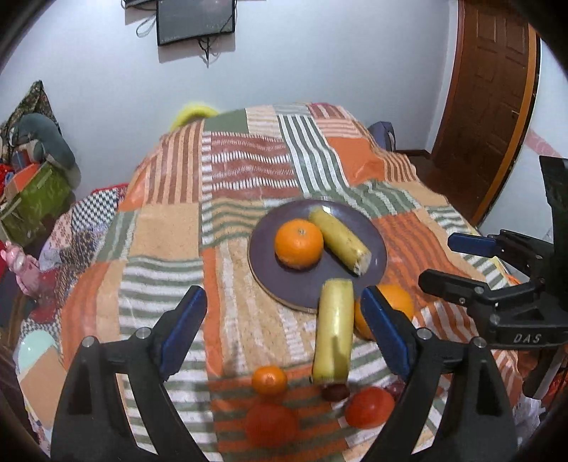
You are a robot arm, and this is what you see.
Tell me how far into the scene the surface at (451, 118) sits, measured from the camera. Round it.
about 55 in
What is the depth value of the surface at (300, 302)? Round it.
about 9 in
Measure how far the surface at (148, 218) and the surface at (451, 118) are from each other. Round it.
about 92 in
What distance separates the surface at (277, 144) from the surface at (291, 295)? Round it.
about 14 in
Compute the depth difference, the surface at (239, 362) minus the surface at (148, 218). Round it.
about -5 in
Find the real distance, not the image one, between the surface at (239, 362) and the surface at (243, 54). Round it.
about 51 in
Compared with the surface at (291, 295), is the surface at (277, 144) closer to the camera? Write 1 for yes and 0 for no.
0
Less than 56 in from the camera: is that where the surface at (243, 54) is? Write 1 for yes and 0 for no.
1
